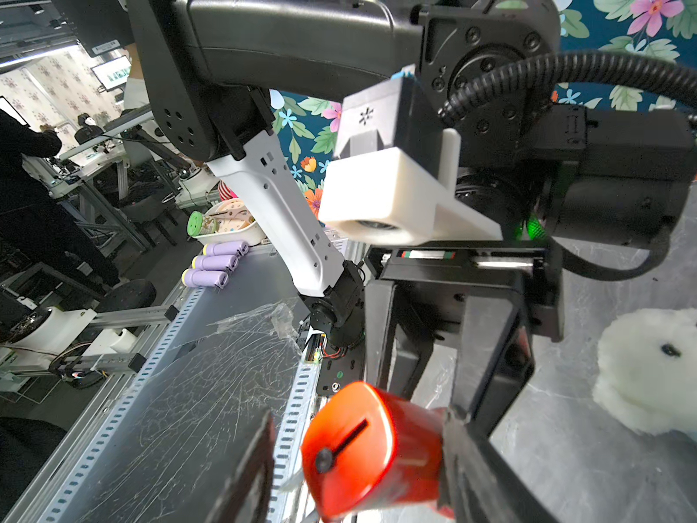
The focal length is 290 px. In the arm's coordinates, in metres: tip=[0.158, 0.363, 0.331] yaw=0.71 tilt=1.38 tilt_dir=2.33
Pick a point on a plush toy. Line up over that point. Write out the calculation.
Plush toy: pixel (675, 380)
Where the gripper would land: (353, 422)
Error right in the image ≈ 0.239 m
Error up in the image ≈ 0.100 m
Image right, in the arm's axes = (cos(yaw), sin(yaw)) = (cos(0.71), sin(0.71)) = (0.758, 0.652)
Image up, in the arm's axes = (-sin(yaw), cos(yaw)) = (-0.652, 0.758)
Move = error right * image right + error up * image up = 0.239 * (0.758, 0.652) + 0.100 * (-0.652, 0.758) = (0.116, 0.232) m
Target = tip + move = (0.158, 0.363) + (0.116, 0.232) = (0.274, 0.595) m
Length of the move = sqrt(0.116^2 + 0.232^2) = 0.259 m
Lined up before the move (within 0.02 m)? 0.259 >= 0.02, so no
